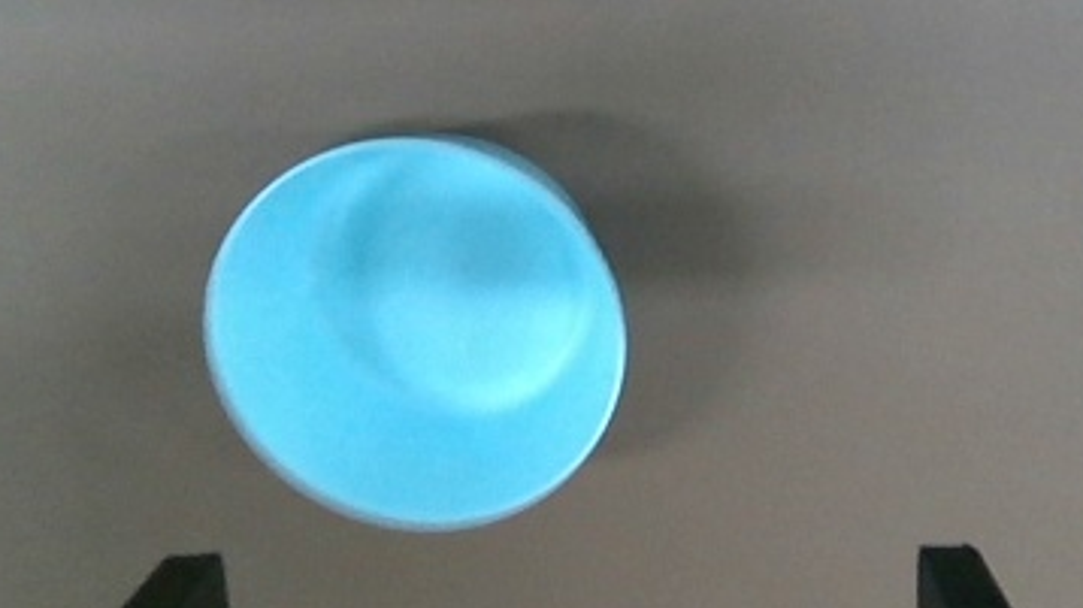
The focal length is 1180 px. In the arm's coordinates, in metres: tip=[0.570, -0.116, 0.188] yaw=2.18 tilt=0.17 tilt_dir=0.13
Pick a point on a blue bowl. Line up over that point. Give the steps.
Blue bowl: pixel (412, 294)
Going straight down, the gripper lands at: (658, 178)
Error right in the picture ≈ -0.076 m
Error up in the picture ≈ -0.037 m
Picture right, in the arm's axes = (cos(yaw), sin(yaw)) = (cos(2.18), sin(2.18)) = (-0.572, 0.820)
Picture up, in the arm's axes = (-sin(yaw), cos(yaw)) = (-0.820, -0.572)
Move = error right × picture right + error up × picture up = -0.076 × (-0.572, 0.820) + (-0.037) × (-0.820, -0.572) = (0.074, -0.041) m
Target = tip + move = (0.570, -0.116) + (0.074, -0.041) = (0.644, -0.157) m
Distance to move = √(0.074² + (-0.041)²) = 0.085 m
Lined up already (within 0.02 m)? 0.085 ≥ 0.02, so no
